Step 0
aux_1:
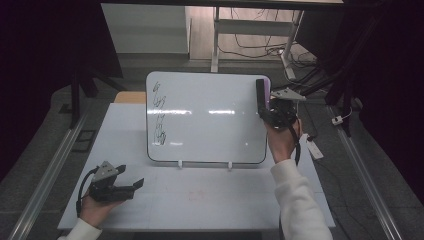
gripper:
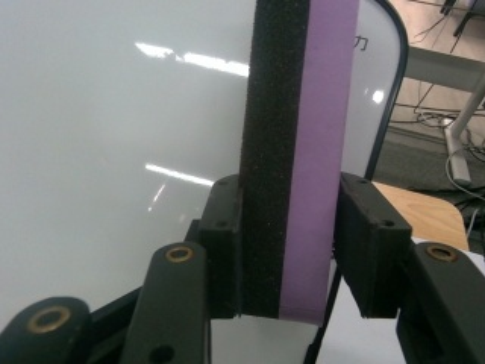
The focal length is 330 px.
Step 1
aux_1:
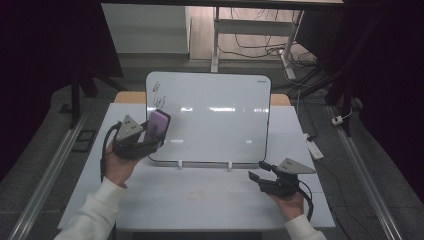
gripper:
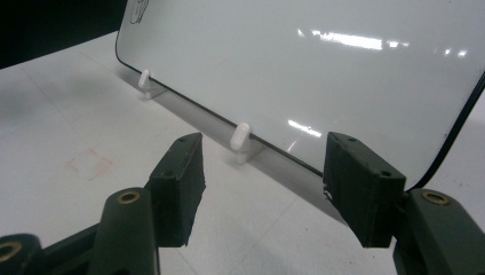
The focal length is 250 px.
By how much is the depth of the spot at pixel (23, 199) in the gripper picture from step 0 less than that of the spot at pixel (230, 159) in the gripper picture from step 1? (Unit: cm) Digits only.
5.4

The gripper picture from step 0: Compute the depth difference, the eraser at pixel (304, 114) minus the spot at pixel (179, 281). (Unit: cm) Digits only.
2.6

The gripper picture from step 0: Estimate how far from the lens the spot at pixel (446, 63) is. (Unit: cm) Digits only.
139.6

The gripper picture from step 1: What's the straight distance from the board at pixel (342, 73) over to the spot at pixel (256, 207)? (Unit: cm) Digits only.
11.0

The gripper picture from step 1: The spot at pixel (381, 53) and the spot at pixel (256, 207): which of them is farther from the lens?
spot at pixel (256, 207)

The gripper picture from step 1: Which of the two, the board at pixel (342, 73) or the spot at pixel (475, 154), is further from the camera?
spot at pixel (475, 154)

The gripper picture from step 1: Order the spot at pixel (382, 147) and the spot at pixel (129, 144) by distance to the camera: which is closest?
spot at pixel (382, 147)

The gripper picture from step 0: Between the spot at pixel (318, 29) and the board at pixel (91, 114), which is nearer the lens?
spot at pixel (318, 29)

